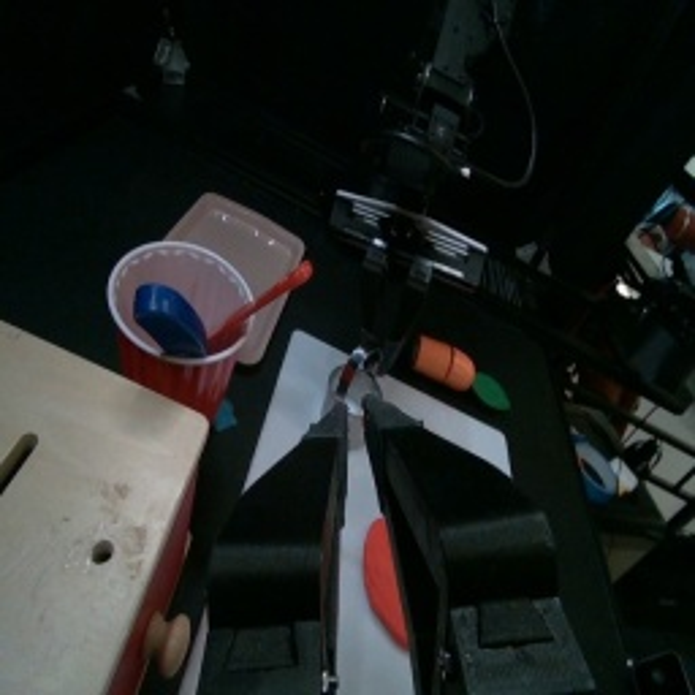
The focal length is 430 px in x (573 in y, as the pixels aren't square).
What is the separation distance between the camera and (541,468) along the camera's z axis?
47.9 cm

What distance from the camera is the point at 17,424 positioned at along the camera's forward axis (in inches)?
7.90

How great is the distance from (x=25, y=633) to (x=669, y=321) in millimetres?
767

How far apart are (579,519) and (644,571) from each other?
800 mm

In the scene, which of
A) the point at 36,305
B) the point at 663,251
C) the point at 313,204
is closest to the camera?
the point at 36,305

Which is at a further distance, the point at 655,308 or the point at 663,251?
the point at 663,251

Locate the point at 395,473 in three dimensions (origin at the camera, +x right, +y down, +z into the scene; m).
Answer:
(0.012, 0.023, 0.105)

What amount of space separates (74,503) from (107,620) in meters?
0.045

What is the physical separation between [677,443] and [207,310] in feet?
3.859

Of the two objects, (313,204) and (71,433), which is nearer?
(71,433)

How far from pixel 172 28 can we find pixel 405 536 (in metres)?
0.773

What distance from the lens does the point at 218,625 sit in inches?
2.76

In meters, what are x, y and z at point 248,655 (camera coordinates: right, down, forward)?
(-0.016, 0.037, 0.068)

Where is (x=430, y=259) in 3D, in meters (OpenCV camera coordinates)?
(0.066, -0.054, 0.339)

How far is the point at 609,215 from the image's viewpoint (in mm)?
683

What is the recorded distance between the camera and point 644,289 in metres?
0.694

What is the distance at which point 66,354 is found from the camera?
23.1cm

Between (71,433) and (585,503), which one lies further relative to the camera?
(585,503)

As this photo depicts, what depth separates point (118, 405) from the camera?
0.225m

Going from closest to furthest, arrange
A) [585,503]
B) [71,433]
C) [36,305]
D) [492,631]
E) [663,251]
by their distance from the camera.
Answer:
[492,631]
[71,433]
[36,305]
[585,503]
[663,251]

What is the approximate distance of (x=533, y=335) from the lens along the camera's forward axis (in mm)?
645

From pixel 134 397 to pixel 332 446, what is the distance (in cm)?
16.5

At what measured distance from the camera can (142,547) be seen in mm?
190
